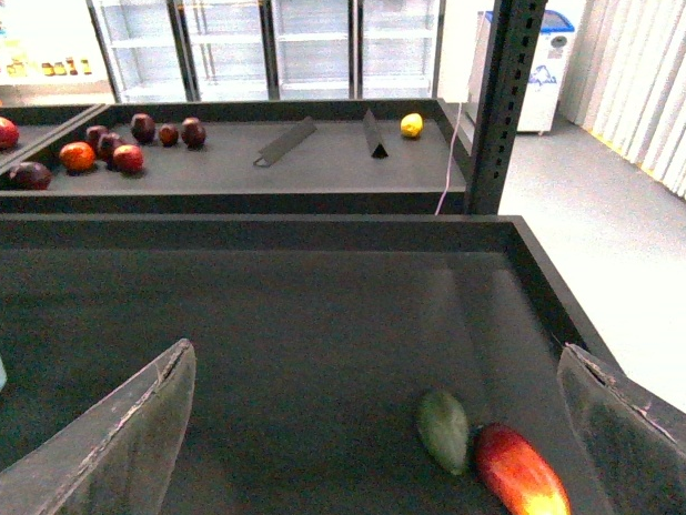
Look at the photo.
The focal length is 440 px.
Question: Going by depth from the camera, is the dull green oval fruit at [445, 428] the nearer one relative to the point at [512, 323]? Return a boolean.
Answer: True

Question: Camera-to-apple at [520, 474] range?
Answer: About 16.9 inches

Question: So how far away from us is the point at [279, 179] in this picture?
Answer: About 44.9 inches

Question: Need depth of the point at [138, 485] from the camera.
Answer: About 3.0 inches

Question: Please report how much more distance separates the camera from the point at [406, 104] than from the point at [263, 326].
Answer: About 32.7 inches

